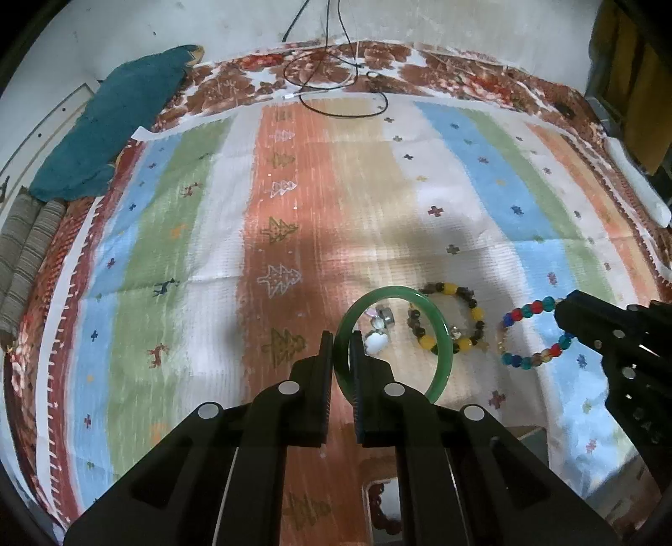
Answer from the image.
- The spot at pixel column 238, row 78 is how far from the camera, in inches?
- approx. 20.1in
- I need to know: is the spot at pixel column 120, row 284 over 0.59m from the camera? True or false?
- false
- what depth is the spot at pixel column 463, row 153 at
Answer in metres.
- approx. 0.368m
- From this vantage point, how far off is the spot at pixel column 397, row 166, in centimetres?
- approx. 34.2cm
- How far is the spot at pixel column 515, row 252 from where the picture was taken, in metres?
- approx. 0.270m
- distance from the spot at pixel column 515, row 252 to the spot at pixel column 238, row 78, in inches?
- approx. 29.7in
